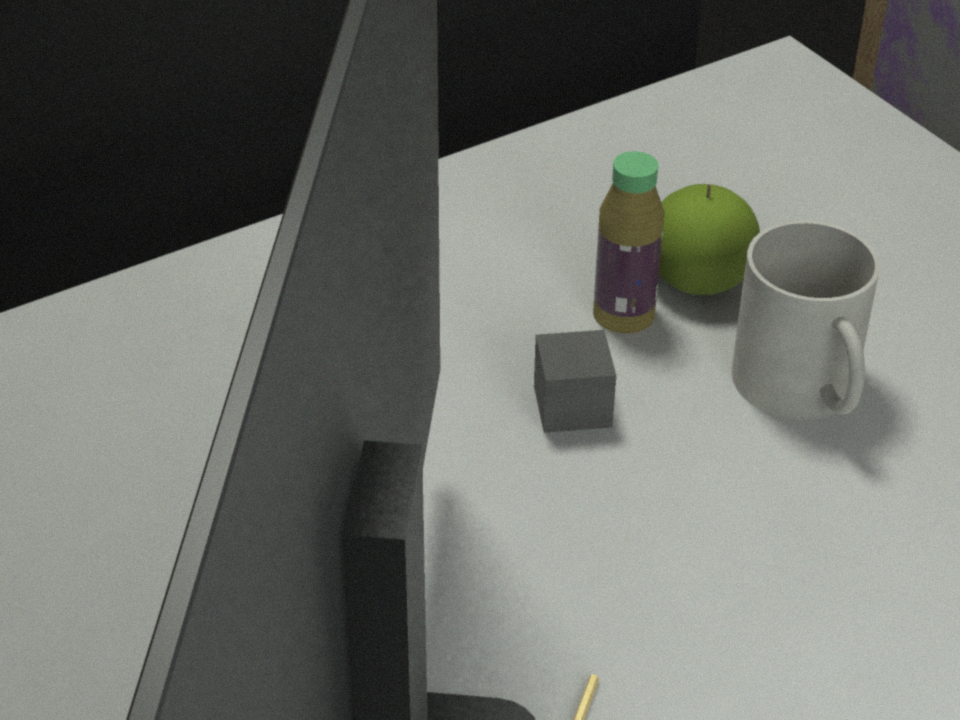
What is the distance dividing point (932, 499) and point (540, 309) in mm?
307

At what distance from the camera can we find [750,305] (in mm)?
1143

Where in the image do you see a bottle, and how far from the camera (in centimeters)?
[629,246], 118.7 centimeters

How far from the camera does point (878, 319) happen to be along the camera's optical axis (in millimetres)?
1251

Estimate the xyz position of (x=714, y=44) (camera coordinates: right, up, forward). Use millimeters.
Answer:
(418, 562, 3145)

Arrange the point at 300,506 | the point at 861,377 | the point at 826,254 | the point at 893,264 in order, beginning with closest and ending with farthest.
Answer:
the point at 300,506, the point at 861,377, the point at 826,254, the point at 893,264

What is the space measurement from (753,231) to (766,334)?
4.77 inches

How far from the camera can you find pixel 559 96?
1.626 meters

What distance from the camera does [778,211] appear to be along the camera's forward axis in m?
1.347

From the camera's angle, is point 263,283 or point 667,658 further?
point 667,658

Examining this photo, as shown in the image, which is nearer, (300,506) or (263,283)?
(263,283)

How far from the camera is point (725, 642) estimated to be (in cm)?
102.8

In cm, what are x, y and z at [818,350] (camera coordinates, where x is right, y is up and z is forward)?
(21.7, 0.6, 113.2)

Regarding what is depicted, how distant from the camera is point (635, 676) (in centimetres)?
100.9

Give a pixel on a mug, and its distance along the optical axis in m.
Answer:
(803, 334), 1.124 m

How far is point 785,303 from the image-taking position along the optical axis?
111.4 cm

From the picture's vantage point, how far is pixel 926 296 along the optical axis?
127.1cm

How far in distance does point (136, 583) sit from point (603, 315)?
1.246 feet

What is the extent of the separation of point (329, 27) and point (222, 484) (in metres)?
1.001
